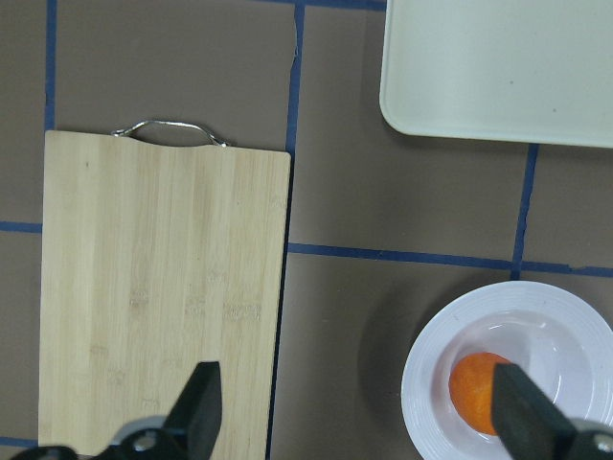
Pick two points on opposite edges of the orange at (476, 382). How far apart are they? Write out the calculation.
Physical span ≈ 6.9 cm
Endpoints: (469, 425), (482, 353)
Span in the image = √((482 - 469)² + (425 - 353)²) = 73 px
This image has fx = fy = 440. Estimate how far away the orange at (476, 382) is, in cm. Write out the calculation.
Distance from the camera = focal length × physical span / span in the image = 440 × 6.9 / 73 = 41.6 cm
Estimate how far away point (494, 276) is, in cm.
45.8
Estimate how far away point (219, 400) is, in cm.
15.0
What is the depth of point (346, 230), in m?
0.45
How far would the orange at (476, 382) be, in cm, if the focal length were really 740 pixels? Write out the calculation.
Distance from the camera = focal length × physical span / span in the image = 740 × 6.9 / 73 = 69.9 cm
